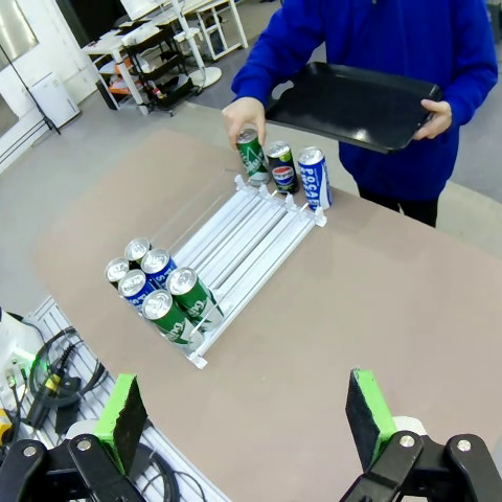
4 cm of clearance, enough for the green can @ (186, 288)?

Nope

